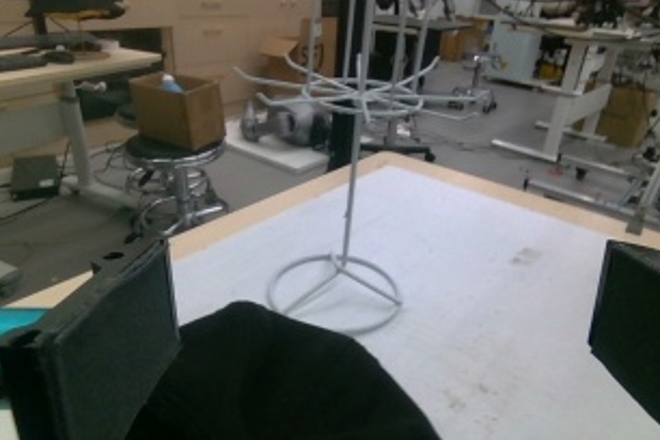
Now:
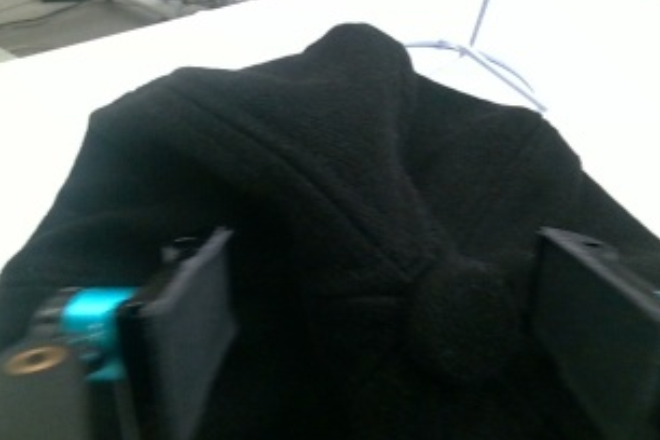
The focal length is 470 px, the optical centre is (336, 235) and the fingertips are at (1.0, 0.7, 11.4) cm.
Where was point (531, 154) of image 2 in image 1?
[337, 370]
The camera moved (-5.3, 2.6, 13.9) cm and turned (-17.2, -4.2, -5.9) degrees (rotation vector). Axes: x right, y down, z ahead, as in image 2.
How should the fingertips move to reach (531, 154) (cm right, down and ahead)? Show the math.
In image 1: (337, 370)
Lens distortion: small
Without the rotation = (337, 370) rotated by (17.2, 4.2, 5.9) degrees = (365, 227)
Shift in x = 365 - 531 = -166 px
Pixels from centre = 365 - 336 = 29 px
Depth = (focal length * move right - pixels from centre * move ahead) / shift = (470 * (-5.3) - 29 * 13.9) / (-166) = (-2491 - 403.1) / (-166) = -2894.1 / (-166) = 17.4 cm
Right of the camera = (x - centre x) * depth / focal length = (531 - 336) * 17.4 / 470 = 7.2 cm
Down from the camera = (y - centre y) * depth / focal length = (154 - 235) * 17.4 / 470 = -3.0 cm
Offset = (right, down, depth) - fingertips = (7.2, -3.0, 17.4) - (1.0, 0.7, 11.4) = (6.2, -3.7, 6.0) cm
Would the fingertips close on that exact spot? no
